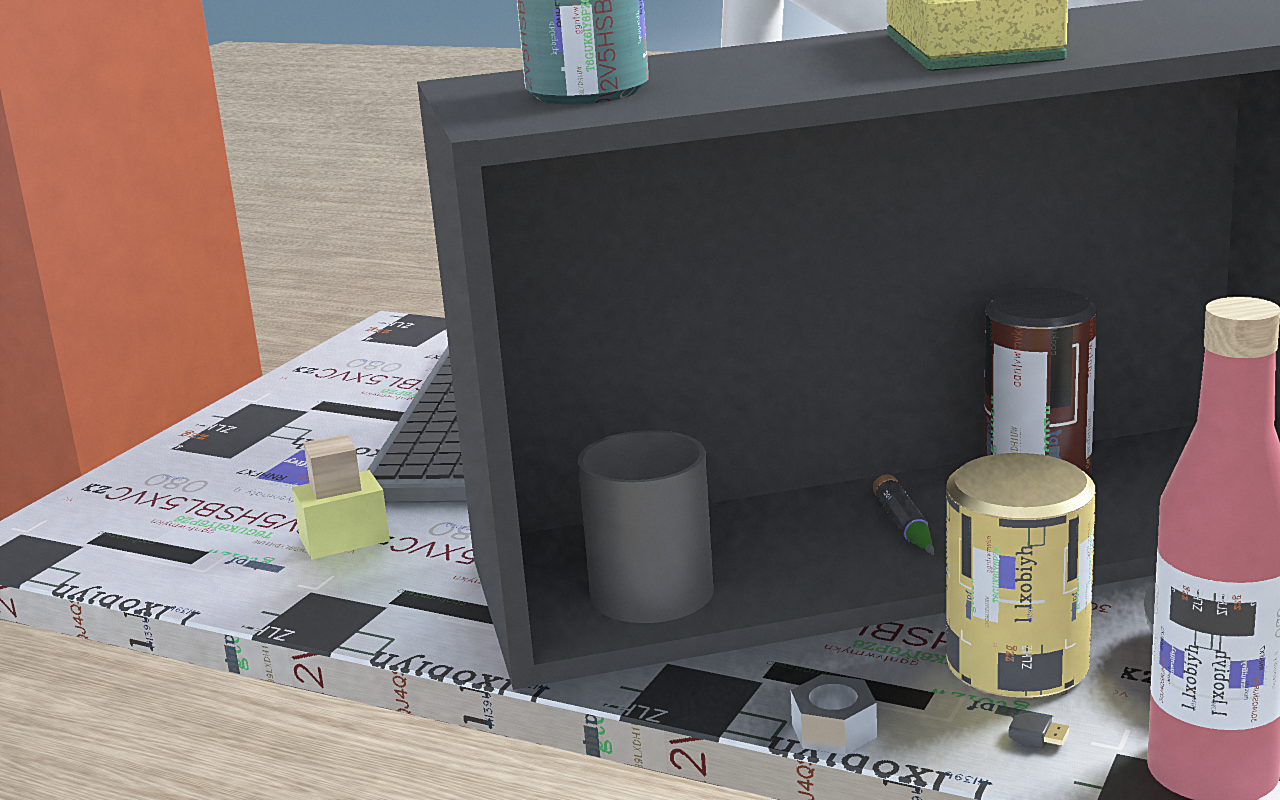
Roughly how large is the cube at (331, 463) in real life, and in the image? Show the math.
Actual size ≈ 3.6 cm
Opposite edges: (327, 438), (338, 494)
Apparent size = sqrt((338 - 327)^2 + (494 - 438)^2) = 57 px
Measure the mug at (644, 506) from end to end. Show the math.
Actual size ≈ 11.2 cm
Opposite edges: (640, 431), (652, 622)
Apparent size = sqrt((652 - 640)^2 + (622 - 431)^2) = 191 px
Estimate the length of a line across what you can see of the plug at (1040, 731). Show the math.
Actual size ≈ 2.7 cm
Opposite edges: (1010, 726), (1066, 737)
Apparent size = sqrt((1066 - 1010)^2 + (737 - 726)^2) = 57 px
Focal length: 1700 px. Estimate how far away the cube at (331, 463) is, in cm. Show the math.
Distance = focal length * actual size / apparent size = 1700 * 3.6 / 57 = 107.4 cm
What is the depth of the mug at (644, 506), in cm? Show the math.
Distance = focal length * actual size / apparent size = 1700 * 11.2 / 191 = 99.7 cm
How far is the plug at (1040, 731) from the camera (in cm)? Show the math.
Distance = focal length * actual size / apparent size = 1700 * 2.7 / 57 = 80.5 cm
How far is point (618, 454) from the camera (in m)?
0.99
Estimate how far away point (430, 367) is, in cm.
139.8
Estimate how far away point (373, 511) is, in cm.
109.1
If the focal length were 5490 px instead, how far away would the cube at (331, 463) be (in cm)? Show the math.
Distance = focal length * actual size / apparent size = 5490 * 3.6 / 57 = 346.7 cm
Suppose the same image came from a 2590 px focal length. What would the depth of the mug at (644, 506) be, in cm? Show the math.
Distance = focal length * actual size / apparent size = 2590 * 11.2 / 191 = 151.9 cm
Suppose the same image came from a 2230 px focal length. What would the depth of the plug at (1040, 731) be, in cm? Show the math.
Distance = focal length * actual size / apparent size = 2230 * 2.7 / 57 = 105.6 cm
